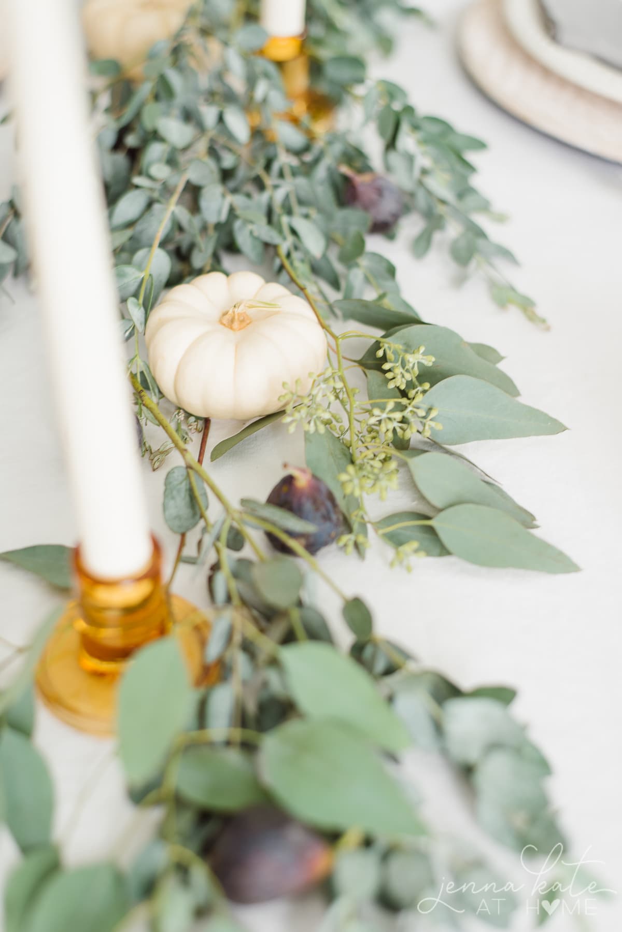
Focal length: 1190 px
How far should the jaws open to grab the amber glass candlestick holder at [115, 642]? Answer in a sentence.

The breadth of the amber glass candlestick holder at [115, 642] is about 7.0 cm.

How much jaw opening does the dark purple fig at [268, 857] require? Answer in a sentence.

The dark purple fig at [268, 857] has a width of 4.1 cm.

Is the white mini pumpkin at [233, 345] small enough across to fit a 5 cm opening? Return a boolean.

false

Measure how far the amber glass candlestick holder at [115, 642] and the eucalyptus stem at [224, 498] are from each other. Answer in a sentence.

The straight-line distance between the amber glass candlestick holder at [115, 642] and the eucalyptus stem at [224, 498] is 8.1 cm.

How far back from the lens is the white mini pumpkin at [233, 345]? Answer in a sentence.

The image puts the white mini pumpkin at [233, 345] at a depth of 58.1 cm.

